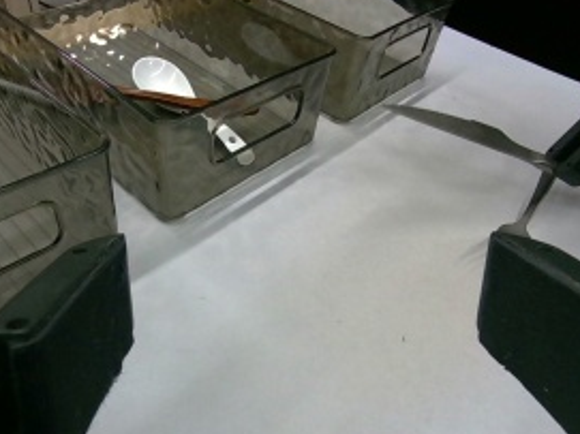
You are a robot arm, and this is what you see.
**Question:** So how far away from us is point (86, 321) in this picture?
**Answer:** Around 7.7 centimetres

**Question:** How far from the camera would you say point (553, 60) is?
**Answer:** Around 71.3 centimetres

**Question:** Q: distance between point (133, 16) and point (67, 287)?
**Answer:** Around 46.4 centimetres

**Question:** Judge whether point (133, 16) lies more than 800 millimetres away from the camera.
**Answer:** No

